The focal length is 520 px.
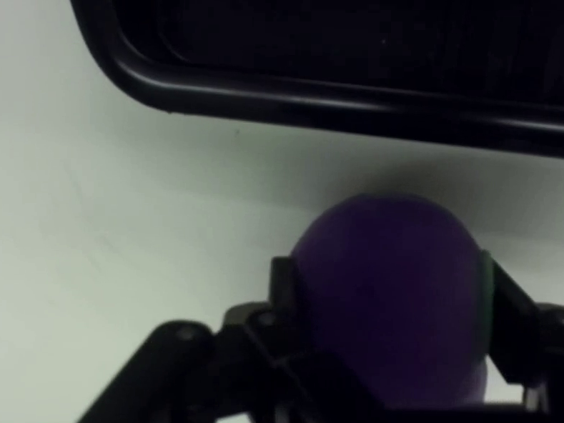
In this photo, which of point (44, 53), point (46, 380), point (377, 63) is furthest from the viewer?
point (46, 380)

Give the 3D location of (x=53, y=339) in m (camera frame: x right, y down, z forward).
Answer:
(-0.097, 0.055, 0.222)

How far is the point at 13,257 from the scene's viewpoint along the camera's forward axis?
0.219 m

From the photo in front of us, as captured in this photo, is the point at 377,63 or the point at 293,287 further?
the point at 377,63

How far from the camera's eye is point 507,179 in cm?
18.2

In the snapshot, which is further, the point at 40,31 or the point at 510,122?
the point at 40,31

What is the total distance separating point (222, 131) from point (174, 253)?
0.052m

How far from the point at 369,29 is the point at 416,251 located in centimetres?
8.2

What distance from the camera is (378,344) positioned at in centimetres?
13.4

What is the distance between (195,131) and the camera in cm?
19.7

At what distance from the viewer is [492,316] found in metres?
0.141

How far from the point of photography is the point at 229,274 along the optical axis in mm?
204

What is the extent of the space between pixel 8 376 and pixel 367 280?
0.581 ft

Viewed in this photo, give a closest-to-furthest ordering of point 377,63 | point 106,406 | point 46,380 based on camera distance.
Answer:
point 106,406 → point 377,63 → point 46,380

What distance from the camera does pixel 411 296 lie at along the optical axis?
137 mm

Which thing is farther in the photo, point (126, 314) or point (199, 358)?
point (126, 314)

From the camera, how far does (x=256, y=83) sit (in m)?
0.164

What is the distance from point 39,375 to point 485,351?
18.5 centimetres

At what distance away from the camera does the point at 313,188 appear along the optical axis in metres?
0.193

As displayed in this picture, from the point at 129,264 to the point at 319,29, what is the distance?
116 millimetres

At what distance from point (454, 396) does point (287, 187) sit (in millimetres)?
93

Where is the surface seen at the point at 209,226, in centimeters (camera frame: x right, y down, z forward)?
(-2.8, 0.6, 20.2)

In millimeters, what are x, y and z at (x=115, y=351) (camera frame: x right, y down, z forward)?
(-70, 59, 218)
